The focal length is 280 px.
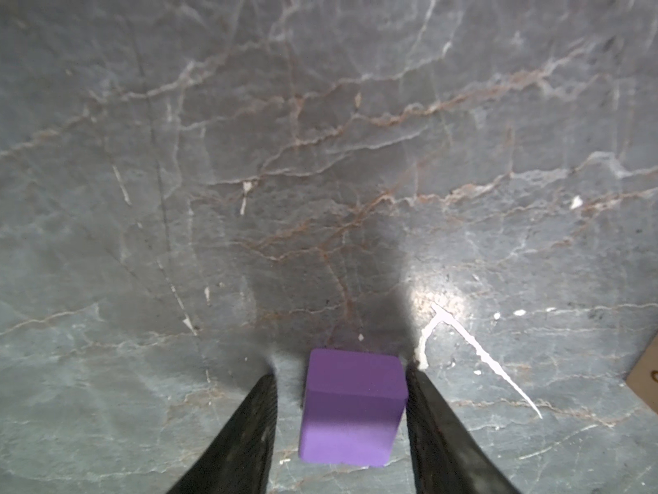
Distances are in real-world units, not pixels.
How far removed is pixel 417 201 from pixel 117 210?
0.078 m

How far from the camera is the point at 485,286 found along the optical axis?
0.082 m

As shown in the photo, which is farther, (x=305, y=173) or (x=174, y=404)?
(x=174, y=404)

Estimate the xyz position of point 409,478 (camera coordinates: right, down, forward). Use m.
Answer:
(0.035, 0.092, 0.121)

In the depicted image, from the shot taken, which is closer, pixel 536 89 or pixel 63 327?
pixel 536 89

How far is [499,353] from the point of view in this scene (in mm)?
92

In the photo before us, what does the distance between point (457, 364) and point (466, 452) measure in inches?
1.42

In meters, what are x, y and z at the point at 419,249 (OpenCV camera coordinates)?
(0.026, 0.000, 0.077)

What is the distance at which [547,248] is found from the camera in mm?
77

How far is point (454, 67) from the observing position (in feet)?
0.194

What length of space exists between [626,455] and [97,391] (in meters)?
0.208

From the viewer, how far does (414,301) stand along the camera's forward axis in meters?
0.084

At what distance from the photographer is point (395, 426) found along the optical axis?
0.278ft

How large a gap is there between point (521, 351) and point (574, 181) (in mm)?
54

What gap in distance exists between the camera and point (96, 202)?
73mm

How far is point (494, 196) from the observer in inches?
2.79

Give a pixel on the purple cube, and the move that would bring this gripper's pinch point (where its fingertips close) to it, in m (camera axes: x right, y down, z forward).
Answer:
(353,406), offset (0.003, -0.003, -0.014)

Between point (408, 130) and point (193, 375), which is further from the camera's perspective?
point (193, 375)
